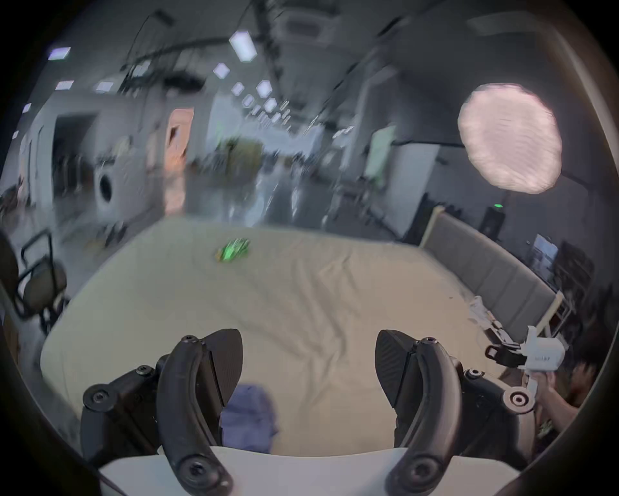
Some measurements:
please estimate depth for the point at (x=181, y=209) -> It's 230.5 cm away.
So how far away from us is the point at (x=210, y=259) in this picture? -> Roughly 71.1 cm.
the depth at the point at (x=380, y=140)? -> Depth: 376.9 cm.
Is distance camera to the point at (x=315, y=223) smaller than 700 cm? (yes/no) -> yes
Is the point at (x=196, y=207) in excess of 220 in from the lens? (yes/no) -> no
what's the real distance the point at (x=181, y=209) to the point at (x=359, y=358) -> That's roughly 291.6 cm.
